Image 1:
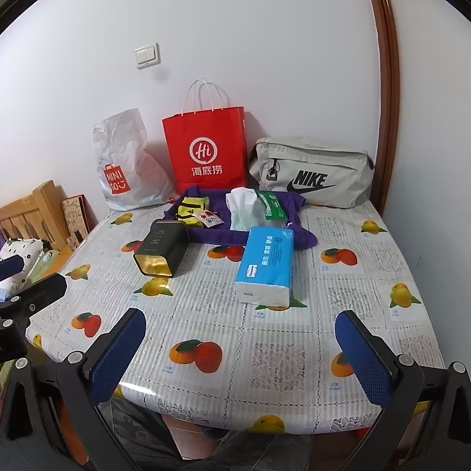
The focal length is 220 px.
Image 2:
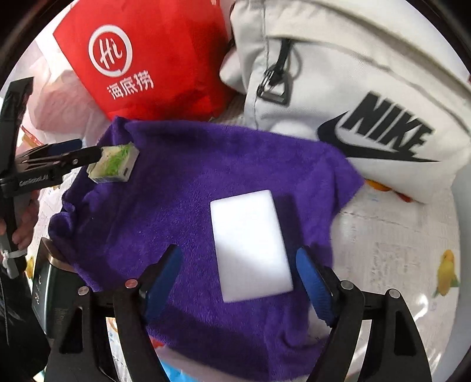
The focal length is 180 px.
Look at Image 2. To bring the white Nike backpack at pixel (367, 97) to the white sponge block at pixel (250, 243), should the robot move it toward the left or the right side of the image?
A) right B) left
B)
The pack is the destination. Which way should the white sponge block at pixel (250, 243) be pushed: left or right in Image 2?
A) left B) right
A)
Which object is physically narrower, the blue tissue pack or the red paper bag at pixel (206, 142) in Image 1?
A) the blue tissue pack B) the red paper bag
A)
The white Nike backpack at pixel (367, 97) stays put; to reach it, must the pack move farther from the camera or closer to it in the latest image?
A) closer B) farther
A)
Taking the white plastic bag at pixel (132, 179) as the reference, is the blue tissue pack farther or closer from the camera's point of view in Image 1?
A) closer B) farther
A)
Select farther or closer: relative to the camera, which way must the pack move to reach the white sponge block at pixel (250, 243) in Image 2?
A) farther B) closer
B)
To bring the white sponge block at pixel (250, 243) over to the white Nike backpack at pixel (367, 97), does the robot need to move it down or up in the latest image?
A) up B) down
A)
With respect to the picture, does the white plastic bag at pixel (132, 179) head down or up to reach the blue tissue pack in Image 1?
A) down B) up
A)
